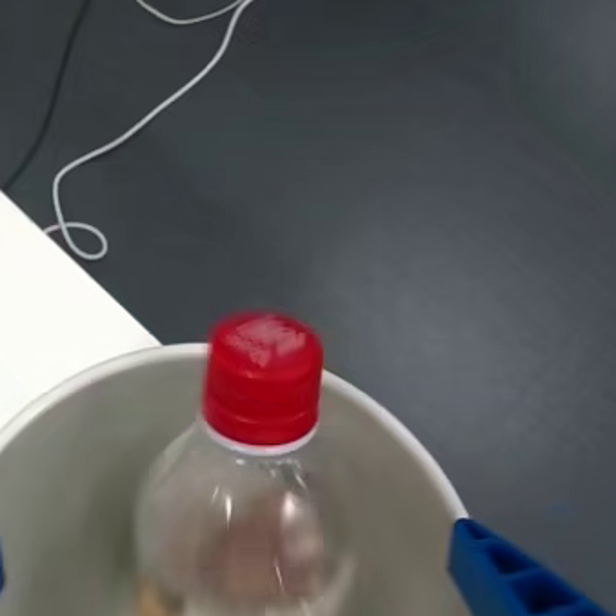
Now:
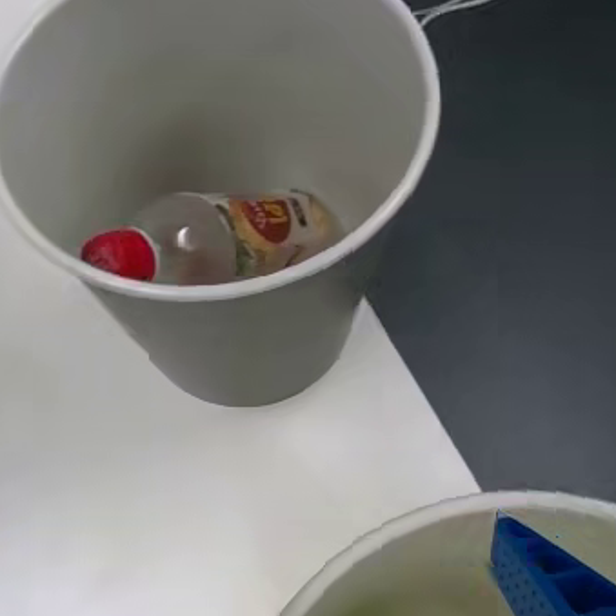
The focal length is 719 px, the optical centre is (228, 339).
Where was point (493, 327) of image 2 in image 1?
[404, 327]
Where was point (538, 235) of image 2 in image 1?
[416, 217]
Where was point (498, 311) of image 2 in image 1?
[403, 308]
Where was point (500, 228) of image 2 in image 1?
[378, 220]
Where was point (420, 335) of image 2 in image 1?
[338, 358]
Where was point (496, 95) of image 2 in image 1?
[329, 79]
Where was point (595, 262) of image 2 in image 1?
[476, 228]
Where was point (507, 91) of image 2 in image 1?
[339, 72]
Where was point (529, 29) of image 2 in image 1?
out of view
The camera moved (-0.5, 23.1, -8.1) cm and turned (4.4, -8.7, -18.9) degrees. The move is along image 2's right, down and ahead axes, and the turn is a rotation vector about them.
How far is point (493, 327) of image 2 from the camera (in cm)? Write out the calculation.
In image 1: (404, 327)
Lens distortion: small
Without the rotation = (404, 327) rotated by (-4.4, 8.7, 18.9) degrees = (509, 462)
Disparity in y = 462 − 327 = 135 px
Pixels from centre = 462 − 339 = 123 px
Depth = (focal length × move down − pixels from centre × move ahead) ÷ disparity = (719 × 23.1 − 123 × (-8.1)) ÷ 135 = (16608.9 − (-996.3)) ÷ 135 = 17605.2 ÷ 135 = 130.4 cm
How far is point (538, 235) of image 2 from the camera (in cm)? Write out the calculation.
In image 1: (416, 217)
Lens distortion: small
Without the rotation = (416, 217) rotated by (-4.4, 8.7, 18.9) degrees = (557, 356)
Disparity in y = 356 − 235 = 121 px
Pixels from centre = 356 − 339 = 17 px
Depth = (focal length × move down − pixels from centre × move ahead) ÷ disparity = (719 × 23.1 − 17 × (-8.1)) ÷ 121 = (16608.9 − (-137.7)) ÷ 121 = 16746.6 ÷ 121 = 138.4 cm
